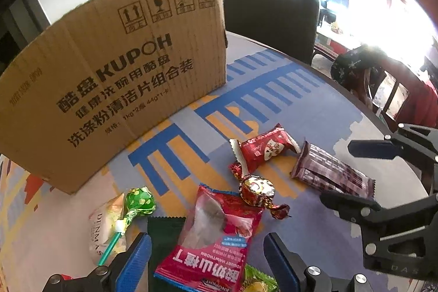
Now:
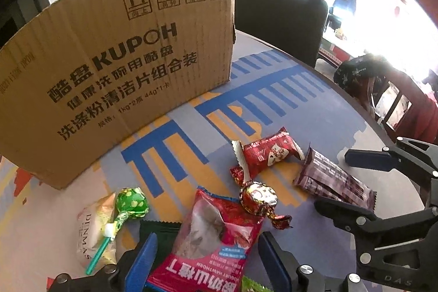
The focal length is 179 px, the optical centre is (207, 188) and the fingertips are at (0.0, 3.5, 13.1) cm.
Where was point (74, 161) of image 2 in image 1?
[84, 166]
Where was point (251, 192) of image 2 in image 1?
[248, 184]
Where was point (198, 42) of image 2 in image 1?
[192, 49]
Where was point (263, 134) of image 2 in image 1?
[260, 131]
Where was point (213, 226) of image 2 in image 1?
[215, 219]
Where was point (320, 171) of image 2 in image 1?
[316, 162]
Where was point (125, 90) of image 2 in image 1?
[128, 99]
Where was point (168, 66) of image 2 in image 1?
[166, 73]
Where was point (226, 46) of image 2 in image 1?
[219, 50]
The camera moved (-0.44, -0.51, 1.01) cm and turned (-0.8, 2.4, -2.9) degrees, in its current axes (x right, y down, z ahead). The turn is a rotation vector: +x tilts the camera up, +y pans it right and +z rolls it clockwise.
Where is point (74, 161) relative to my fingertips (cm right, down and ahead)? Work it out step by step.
Match in image 1: (84, 166)
Lens distortion: too large to triangulate
Depth by eye ≈ 13.3 cm
Right of the camera ≈ -12.4 cm
Down from the camera ≈ -2.5 cm
Offset = (right, down, depth) - fingertips = (-12.4, -2.5, 13.3) - (0.0, 3.5, 13.1) = (-12.4, -6.0, 0.2) cm
Between the fingers? no
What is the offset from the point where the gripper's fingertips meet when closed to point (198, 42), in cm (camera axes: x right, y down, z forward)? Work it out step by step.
Match in image 1: (192, 49)
Lens distortion: too large to triangulate
Depth by eye ≈ 11.2 cm
Right of the camera ≈ -0.7 cm
Down from the camera ≈ -12.1 cm
Offset = (right, down, depth) - fingertips = (-0.7, -12.1, 11.2) - (0.0, 3.5, 13.1) = (-0.7, -15.6, -1.9) cm
Between the fingers? no
